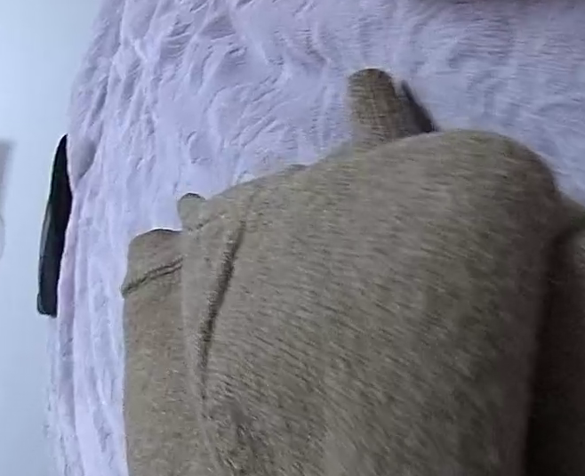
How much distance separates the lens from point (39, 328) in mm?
1665

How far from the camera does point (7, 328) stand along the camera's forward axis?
161.2 cm

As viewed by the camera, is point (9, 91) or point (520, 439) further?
point (9, 91)

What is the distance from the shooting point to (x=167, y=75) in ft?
1.32

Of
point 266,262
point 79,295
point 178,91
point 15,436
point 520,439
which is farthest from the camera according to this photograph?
point 15,436

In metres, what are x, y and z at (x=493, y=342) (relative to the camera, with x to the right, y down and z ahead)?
(0.029, 0.015, 0.073)

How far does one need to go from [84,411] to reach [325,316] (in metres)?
0.57

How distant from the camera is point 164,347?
0.21 metres

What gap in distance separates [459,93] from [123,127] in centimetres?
51.6

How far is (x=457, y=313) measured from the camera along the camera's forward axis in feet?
0.25

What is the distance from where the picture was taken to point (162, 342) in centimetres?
21.1

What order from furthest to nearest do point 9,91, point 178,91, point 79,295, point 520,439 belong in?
point 9,91
point 79,295
point 178,91
point 520,439

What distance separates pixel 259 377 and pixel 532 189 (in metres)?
0.06

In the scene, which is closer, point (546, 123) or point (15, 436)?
point (546, 123)

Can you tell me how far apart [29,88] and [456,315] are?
6.869 feet

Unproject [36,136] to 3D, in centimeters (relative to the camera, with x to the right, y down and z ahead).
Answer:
(-91.8, -41.4, 179.1)

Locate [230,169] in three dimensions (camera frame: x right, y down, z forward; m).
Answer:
(-0.030, -0.034, 0.262)

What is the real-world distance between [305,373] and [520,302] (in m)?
0.04

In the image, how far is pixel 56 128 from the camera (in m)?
1.84

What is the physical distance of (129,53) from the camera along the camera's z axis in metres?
0.61

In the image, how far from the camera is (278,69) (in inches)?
9.33

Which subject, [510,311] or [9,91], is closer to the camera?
[510,311]

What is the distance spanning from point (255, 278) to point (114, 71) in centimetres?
73.9
